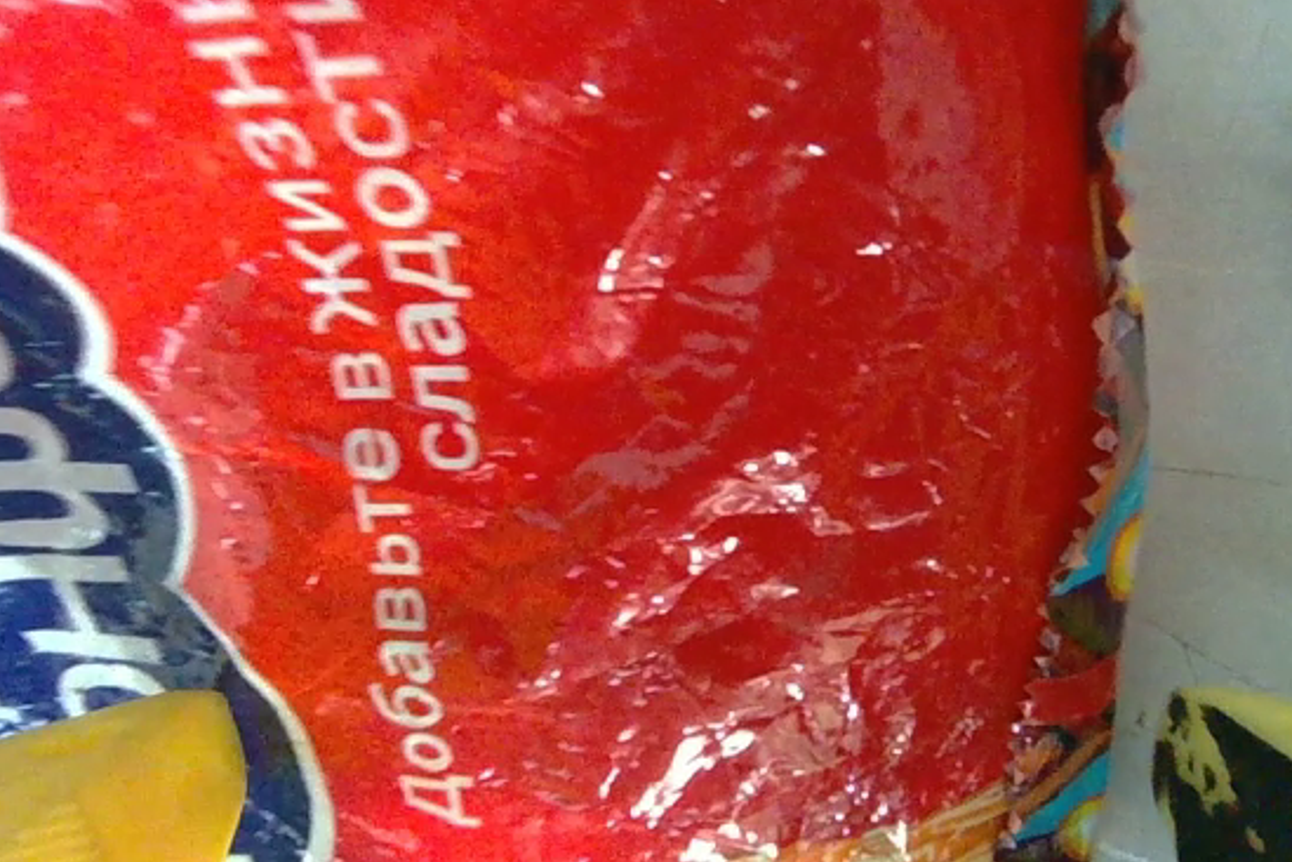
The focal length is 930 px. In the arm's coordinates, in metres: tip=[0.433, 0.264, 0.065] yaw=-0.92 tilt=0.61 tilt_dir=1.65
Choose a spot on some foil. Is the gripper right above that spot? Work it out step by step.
Foil: pixel (646, 293)
Spot straight below the gripper: (695, 738)
Gap right in the picture ~ 0.008 m (as if seen from straight overhead; perspective puts the point's pixel left of the landing spot)
Gap up in the picture ~ 0.045 m
Picture right, in the arm's axes = (cos(yaw), sin(yaw)) = (cos(-0.92), sin(-0.92)) = (0.606, -0.796)
Picture up, in the arm's axes = (-sin(yaw), cos(yaw)) = (0.796, 0.606)
Move = gap right * picture right + gap up * picture up = 0.008 * (0.606, -0.796) + 0.045 * (0.796, 0.606) = (0.041, 0.021) m
New position = tip + move = (0.433, 0.264) + (0.041, 0.021) = (0.474, 0.285) m
Length of the move = sqrt(0.041**2 + 0.021**2) = 0.046 m
Lined up (within 0.02 m)? 0.046 >= 0.02, so no
